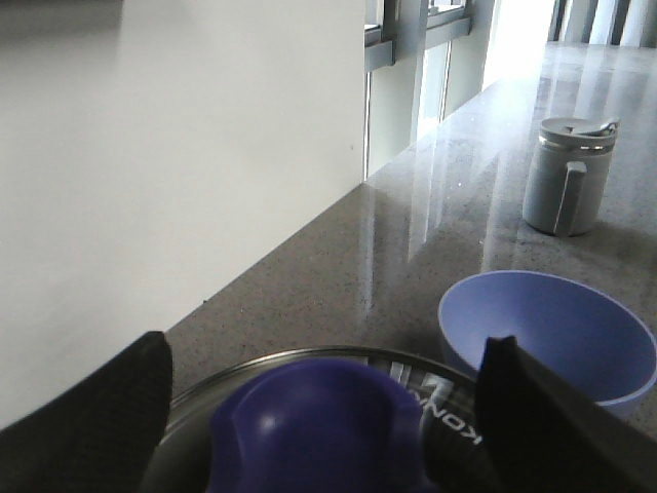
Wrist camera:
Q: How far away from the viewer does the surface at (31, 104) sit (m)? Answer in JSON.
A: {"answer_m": 0.304}
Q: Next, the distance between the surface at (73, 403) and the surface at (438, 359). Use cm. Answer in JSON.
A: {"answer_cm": 38.3}
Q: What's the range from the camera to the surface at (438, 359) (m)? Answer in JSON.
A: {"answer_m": 0.429}
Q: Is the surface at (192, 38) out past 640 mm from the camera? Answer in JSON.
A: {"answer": false}
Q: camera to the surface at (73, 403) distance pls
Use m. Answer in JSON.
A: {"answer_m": 0.079}
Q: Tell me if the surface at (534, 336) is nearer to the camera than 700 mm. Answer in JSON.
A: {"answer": true}
